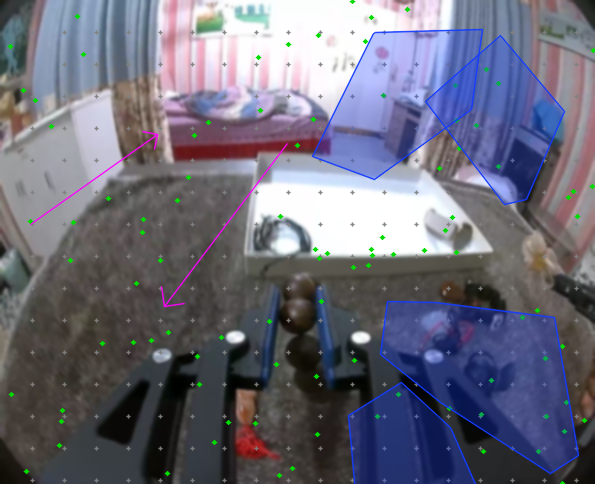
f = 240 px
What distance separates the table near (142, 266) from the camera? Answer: 0.23m
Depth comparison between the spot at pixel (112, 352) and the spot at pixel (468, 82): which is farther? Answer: the spot at pixel (468, 82)
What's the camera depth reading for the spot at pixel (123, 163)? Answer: 1.09m
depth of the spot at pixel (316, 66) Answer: 2.71m
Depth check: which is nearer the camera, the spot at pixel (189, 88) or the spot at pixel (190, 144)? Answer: the spot at pixel (190, 144)
